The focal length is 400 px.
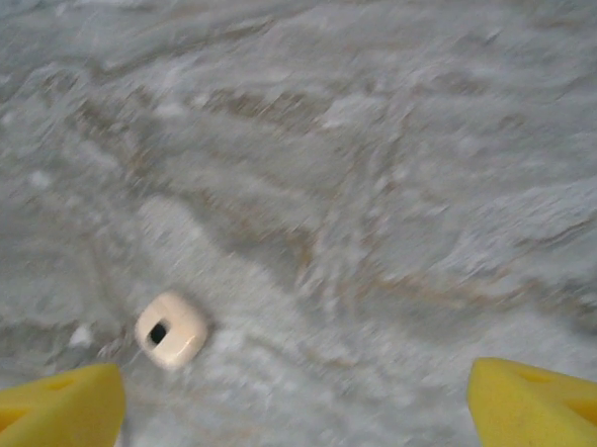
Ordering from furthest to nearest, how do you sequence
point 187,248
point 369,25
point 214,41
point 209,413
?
point 214,41, point 369,25, point 187,248, point 209,413

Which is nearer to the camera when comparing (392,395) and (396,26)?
(392,395)

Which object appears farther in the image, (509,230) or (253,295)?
(253,295)

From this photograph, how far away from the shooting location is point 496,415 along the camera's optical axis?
0.083 m

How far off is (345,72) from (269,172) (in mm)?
110

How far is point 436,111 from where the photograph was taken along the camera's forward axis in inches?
12.07

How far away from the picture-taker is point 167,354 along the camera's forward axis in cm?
27.5

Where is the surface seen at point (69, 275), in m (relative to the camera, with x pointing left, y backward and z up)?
(0.205, -0.346, -0.047)

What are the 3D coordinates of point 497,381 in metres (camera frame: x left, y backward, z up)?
(-0.042, -0.082, -0.033)

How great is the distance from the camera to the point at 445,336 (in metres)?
0.251

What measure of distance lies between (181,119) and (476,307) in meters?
0.297

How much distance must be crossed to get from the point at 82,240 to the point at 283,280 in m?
0.199

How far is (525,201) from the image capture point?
0.266 meters

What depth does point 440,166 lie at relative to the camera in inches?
11.45

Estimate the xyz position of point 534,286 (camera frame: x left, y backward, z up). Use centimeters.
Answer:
(-14.8, -24.7, -4.0)

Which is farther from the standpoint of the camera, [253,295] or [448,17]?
[448,17]

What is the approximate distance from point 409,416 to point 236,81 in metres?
0.311

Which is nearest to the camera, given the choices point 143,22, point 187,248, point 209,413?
point 209,413

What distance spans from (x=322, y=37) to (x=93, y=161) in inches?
9.83

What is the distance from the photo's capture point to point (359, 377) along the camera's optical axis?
10.07 inches

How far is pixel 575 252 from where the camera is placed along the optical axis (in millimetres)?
248

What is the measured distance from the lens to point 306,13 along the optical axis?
37.8cm

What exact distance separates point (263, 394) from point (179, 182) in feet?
0.631
